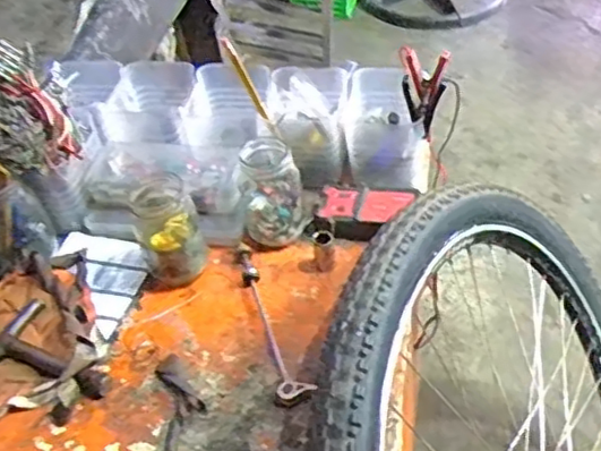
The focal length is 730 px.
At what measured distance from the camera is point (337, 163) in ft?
2.65

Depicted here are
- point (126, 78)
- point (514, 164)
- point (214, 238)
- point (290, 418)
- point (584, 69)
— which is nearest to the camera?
point (290, 418)

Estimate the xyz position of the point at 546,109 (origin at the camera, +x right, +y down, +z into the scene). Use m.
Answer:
(0.574, -0.271, 1.666)

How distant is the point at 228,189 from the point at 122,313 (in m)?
0.16

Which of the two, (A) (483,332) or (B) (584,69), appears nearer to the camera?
(A) (483,332)

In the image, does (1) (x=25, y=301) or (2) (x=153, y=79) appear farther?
(2) (x=153, y=79)

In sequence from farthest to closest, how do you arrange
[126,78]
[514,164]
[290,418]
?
[514,164]
[126,78]
[290,418]

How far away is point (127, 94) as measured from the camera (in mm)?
868

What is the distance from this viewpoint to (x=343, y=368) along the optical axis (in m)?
0.54

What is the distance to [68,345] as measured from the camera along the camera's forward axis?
69.0cm

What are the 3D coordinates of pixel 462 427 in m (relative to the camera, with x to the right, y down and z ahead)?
(0.249, 0.312, 1.105)

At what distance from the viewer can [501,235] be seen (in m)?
0.78

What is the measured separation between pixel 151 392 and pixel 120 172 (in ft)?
0.90

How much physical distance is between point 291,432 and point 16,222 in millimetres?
352

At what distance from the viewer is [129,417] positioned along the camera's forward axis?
637 mm

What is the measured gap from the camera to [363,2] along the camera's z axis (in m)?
2.13

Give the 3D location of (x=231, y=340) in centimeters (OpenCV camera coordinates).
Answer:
(-6.4, 10.7, 68.6)

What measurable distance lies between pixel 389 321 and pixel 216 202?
0.892 feet

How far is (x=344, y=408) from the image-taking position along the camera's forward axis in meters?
0.52

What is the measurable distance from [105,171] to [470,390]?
72.0 centimetres

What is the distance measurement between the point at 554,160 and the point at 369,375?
1.16 metres

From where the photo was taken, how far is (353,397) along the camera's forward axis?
52.8 centimetres

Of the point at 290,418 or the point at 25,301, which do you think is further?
the point at 25,301
